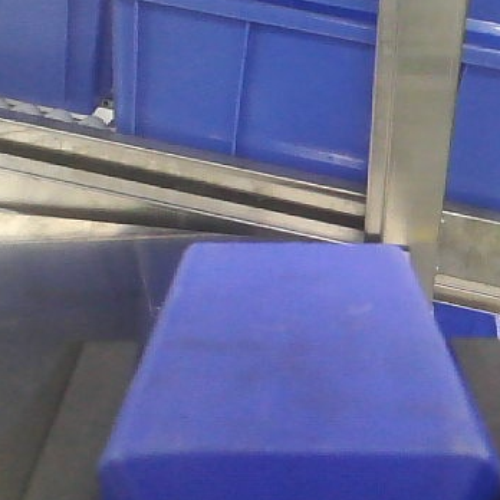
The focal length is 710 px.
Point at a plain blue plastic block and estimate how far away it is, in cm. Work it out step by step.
Location: (299, 426)
Edge pixels: (125, 403), (470, 403)
Apparent size = 470 - 125 = 345 px
Actual size ≈ 3.9 cm
Distance = focal length × actual size / apparent size = 710 × 3.9 / 345 = 8.0 cm
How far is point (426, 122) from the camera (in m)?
0.560
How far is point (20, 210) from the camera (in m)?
0.670
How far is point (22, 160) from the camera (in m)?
0.667
